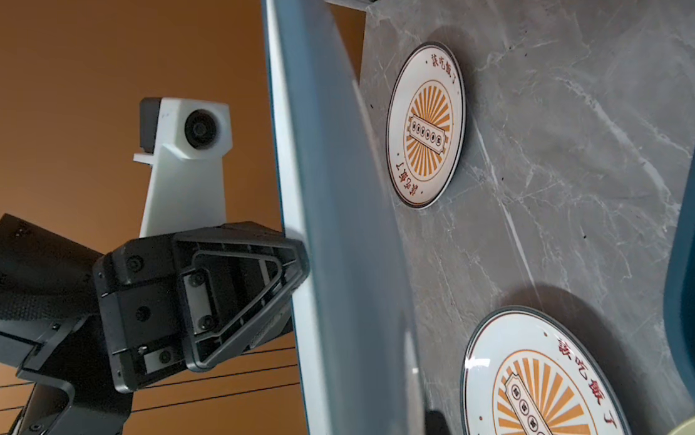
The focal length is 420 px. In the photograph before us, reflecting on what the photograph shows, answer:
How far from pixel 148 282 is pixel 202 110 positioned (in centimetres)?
9.4

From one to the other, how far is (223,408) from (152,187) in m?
0.69

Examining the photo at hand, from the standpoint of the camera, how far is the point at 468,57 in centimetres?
42.4

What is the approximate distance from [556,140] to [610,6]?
0.10 m

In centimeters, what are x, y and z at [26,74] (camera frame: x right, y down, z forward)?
(-42.6, -18.3, 62.4)

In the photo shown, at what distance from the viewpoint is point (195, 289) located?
0.23 metres

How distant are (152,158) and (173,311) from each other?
81 mm

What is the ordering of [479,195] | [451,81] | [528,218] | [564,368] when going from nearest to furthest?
[564,368] → [528,218] → [479,195] → [451,81]

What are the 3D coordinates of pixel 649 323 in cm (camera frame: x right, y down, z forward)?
(18.9, 6.2, 24.4)

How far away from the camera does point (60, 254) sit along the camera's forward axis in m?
0.28

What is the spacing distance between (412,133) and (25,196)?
54.8cm

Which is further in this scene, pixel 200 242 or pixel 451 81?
pixel 451 81

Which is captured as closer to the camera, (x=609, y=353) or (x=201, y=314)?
(x=201, y=314)

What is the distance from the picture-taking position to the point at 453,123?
0.44 metres

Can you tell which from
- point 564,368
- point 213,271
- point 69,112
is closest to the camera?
point 213,271

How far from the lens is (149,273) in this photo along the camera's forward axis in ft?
0.74

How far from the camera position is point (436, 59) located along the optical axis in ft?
1.51

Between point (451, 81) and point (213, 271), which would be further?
point (451, 81)

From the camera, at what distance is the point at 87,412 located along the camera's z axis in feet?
0.94

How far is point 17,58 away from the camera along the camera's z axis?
2.022ft

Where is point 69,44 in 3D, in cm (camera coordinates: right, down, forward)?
(-37.7, -22.5, 62.7)

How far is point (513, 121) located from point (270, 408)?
2.345 feet

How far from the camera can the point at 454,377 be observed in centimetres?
44.5
